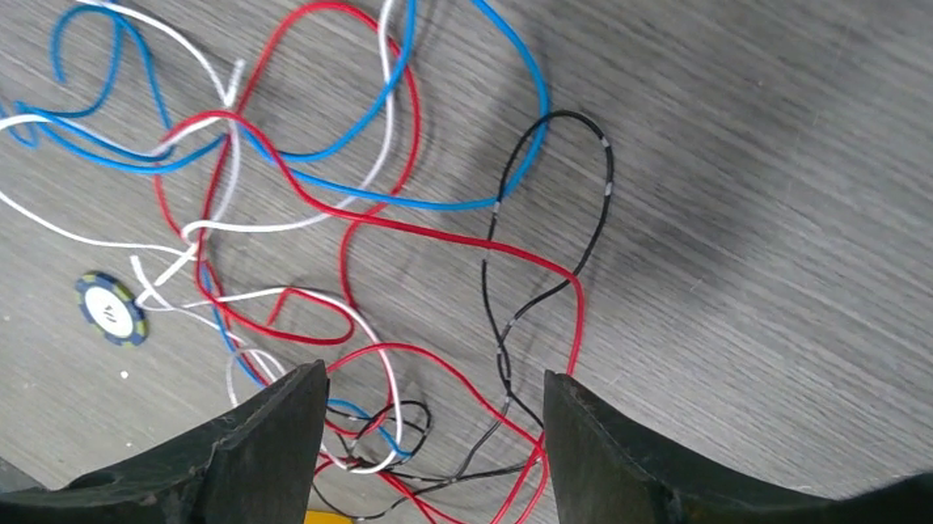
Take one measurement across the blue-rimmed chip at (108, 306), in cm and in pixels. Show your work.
Actual span ≈ 4.0 cm
Edges: (79, 279), (144, 339)
Span in the image = √((144 − 79)² + (339 − 279)²) = 88 px
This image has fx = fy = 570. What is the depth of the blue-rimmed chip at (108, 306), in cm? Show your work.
Distance = focal length × actual span / span in the image = 570 × 4.0 / 88 = 25.9 cm
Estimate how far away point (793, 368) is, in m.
0.161
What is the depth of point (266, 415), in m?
0.105
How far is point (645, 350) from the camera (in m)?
0.175
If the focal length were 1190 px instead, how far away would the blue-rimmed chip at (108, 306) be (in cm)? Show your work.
Distance = focal length × actual span / span in the image = 1190 × 4.0 / 88 = 54.1 cm
